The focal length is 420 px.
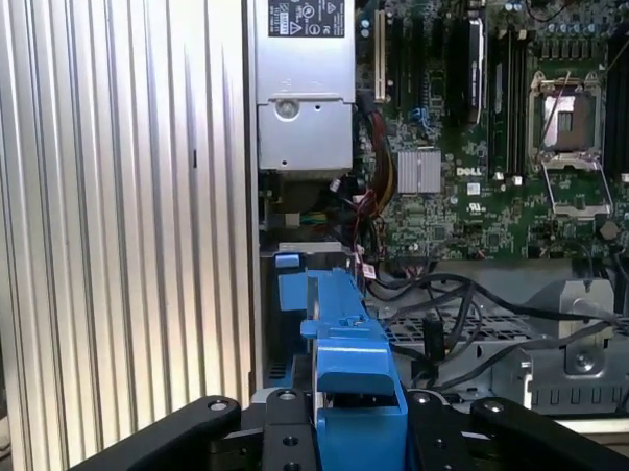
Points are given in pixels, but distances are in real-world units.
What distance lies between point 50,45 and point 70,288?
26.9cm

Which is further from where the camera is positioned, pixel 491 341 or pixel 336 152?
pixel 491 341

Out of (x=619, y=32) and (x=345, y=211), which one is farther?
(x=619, y=32)

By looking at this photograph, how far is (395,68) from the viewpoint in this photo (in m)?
0.429

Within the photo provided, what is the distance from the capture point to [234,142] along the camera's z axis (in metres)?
0.463

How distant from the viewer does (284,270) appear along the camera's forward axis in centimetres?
29.3

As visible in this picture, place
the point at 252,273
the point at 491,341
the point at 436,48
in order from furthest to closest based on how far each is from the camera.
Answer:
the point at 436,48, the point at 491,341, the point at 252,273

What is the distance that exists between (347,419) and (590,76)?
19.43 inches

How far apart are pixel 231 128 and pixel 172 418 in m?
0.404

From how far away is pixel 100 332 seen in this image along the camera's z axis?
0.466 meters

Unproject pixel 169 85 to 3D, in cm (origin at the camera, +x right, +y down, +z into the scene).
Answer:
(-16.0, -16.5, 45.4)

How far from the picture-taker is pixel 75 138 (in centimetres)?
45.9

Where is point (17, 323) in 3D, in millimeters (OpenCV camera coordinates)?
(-349, 103, 471)

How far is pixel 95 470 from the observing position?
7.8 cm

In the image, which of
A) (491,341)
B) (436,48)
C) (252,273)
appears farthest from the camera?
(436,48)

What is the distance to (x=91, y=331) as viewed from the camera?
0.469m

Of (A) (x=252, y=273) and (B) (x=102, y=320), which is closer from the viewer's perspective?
(A) (x=252, y=273)

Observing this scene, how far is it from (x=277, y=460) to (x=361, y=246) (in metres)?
0.323

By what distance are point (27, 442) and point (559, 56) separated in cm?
73.5

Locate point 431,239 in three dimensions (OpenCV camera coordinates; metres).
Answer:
(0.126, 0.004, 0.447)

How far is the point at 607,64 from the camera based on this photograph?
441 mm

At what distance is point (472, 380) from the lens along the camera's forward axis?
360 millimetres

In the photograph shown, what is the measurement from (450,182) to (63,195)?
1.419ft
